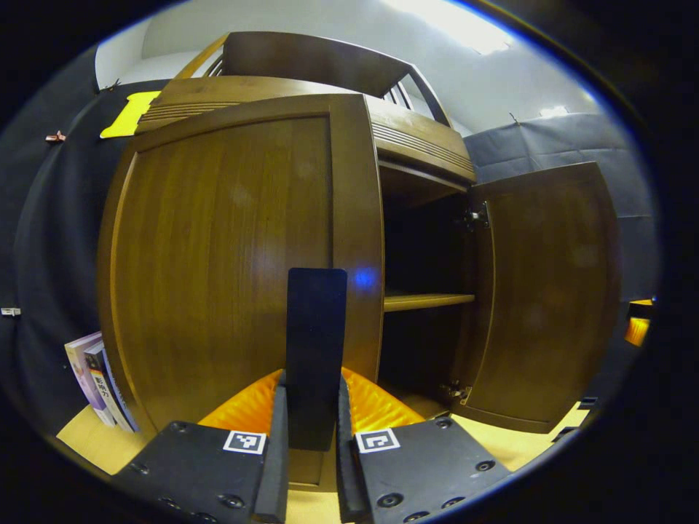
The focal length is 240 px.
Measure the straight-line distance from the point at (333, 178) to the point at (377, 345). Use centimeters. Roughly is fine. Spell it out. thirteen centimetres
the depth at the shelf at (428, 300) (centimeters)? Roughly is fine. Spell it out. thirty-six centimetres
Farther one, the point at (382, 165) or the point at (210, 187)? the point at (382, 165)
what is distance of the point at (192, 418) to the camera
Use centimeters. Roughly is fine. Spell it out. thirteen centimetres
